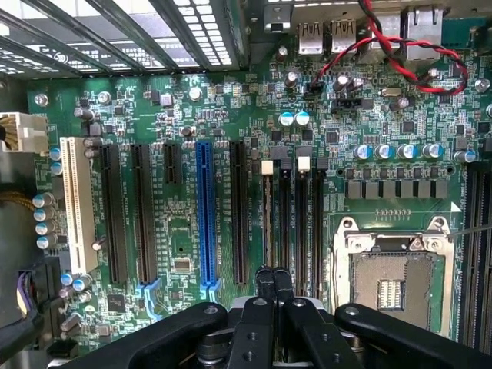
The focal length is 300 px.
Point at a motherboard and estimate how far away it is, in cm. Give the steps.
Location: (187, 182)
Opposite edges: (40, 194), (469, 179)
Size in pixels = sqrt((469 - 40)^2 + (194 - 179)^2) = 429 px
Physical size ≈ 27.1 cm
Depth = focal length * physical size / size in pixels = 300 * 27.1 / 429 = 19.0 cm
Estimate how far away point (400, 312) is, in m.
0.192
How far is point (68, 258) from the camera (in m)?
0.199
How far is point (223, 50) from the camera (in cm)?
14.7
